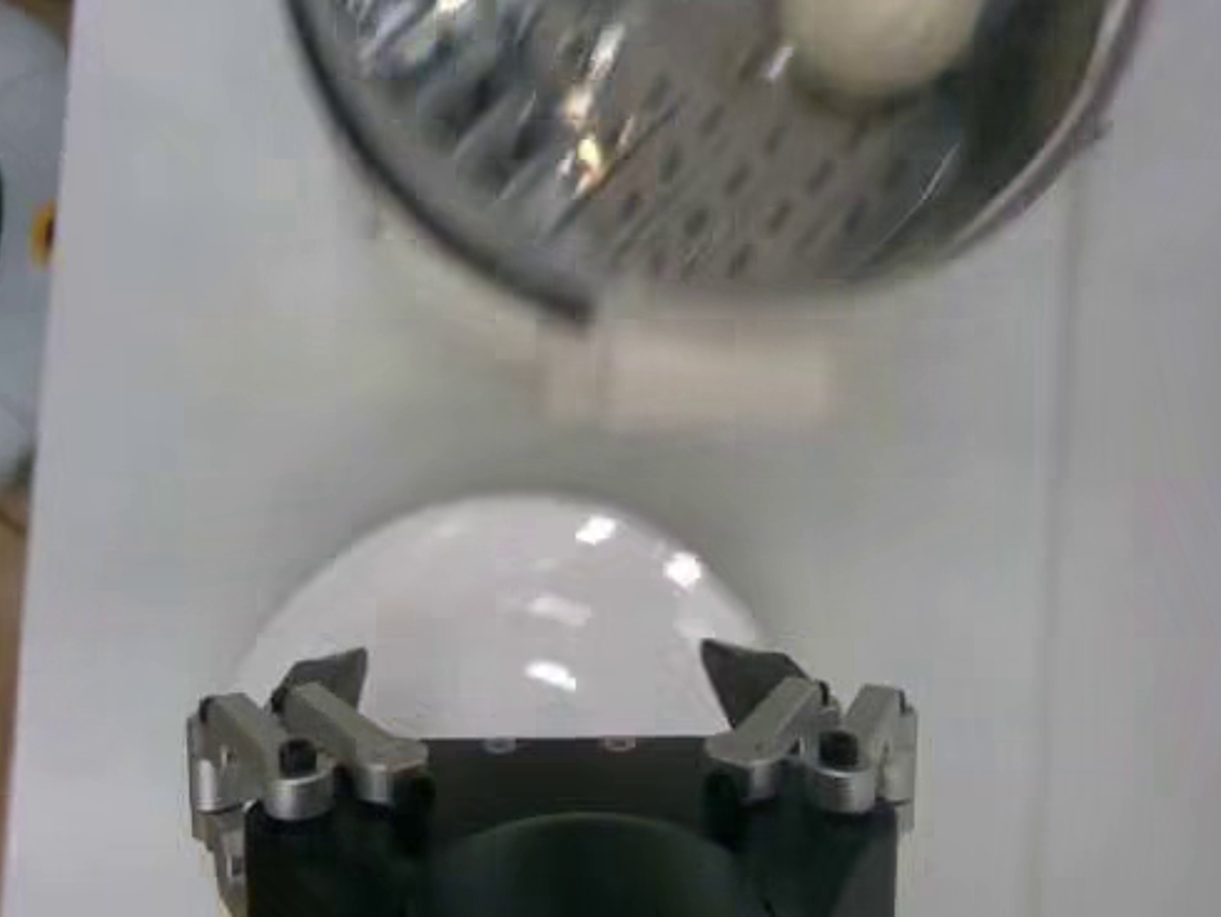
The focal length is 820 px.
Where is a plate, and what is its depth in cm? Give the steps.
Pixel: (497, 601)
Edges: (275, 616), (748, 616)
Span in the image = 748 − 275 = 473 px
True span ≈ 24.8 cm
Distance from the camera = focal length × true span ÷ span in the image = 820 × 24.8 ÷ 473 = 43.0 cm
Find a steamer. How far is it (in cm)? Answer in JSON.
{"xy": [696, 175], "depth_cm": 32.0}
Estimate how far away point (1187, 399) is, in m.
0.514
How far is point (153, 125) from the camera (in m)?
0.429
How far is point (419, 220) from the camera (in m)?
0.287
